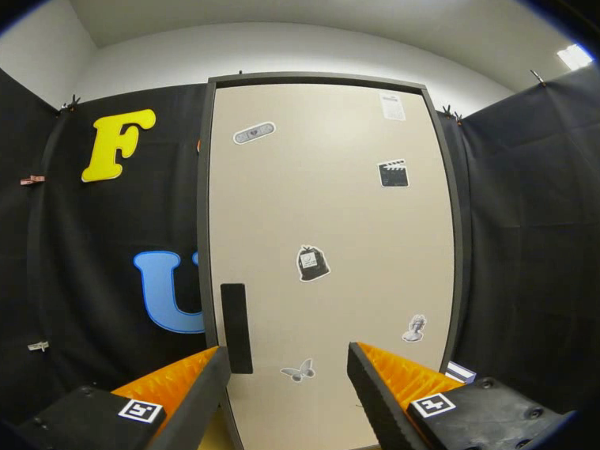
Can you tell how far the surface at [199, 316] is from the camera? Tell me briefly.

About 677 mm from the camera.

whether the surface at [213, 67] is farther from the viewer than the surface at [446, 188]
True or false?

true

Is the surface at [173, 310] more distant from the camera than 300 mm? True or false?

true

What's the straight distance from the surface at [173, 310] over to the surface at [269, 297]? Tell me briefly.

That's roughly 515 mm.

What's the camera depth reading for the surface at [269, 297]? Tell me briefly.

315 mm or so.

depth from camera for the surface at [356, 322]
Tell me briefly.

It's 315 mm away.

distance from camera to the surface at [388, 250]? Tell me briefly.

326 mm or so.

